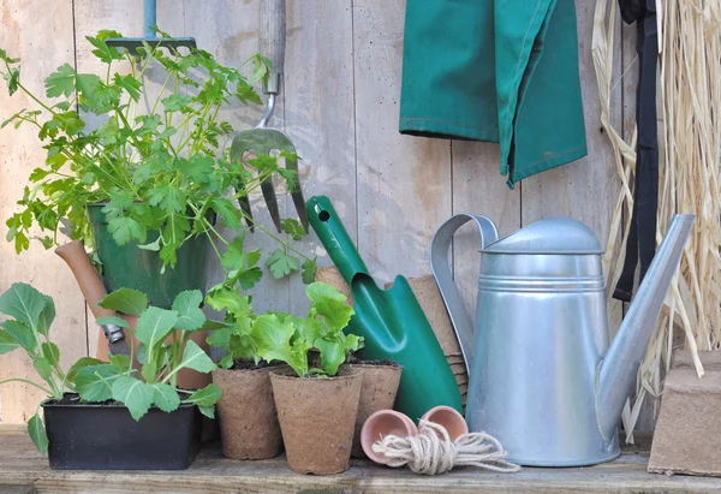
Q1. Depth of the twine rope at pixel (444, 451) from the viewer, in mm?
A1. 1189

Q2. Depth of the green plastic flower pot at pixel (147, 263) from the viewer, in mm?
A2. 1327

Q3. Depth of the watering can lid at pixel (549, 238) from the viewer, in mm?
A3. 1254

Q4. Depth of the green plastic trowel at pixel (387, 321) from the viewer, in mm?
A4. 1364

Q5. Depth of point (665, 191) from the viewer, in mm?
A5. 1337

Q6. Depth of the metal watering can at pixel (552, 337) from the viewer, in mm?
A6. 1245

